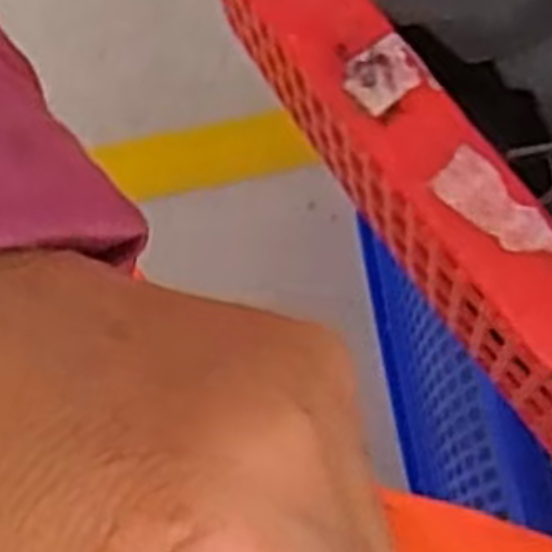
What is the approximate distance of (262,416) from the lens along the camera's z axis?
0.152m

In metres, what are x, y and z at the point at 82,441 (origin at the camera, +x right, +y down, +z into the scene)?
(-0.025, 0.022, 0.155)

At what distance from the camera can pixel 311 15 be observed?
0.285 m

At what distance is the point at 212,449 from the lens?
5.93 inches

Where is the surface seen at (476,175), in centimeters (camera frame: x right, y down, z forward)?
(4.8, -2.4, 27.6)

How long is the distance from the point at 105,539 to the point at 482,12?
30.3cm

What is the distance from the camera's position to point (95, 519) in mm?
153

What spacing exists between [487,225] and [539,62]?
0.165 m

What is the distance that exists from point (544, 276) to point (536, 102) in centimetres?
16.2

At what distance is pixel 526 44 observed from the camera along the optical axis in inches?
16.38

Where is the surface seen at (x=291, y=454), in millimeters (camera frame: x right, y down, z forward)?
(2, 23, 153)

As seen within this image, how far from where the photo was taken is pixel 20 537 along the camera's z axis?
15.4cm

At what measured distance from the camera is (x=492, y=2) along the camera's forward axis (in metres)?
0.413

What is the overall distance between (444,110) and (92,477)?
159 millimetres

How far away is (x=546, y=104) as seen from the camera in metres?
0.417

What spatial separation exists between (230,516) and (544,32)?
0.312 m

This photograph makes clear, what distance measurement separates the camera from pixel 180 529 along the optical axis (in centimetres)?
15.1
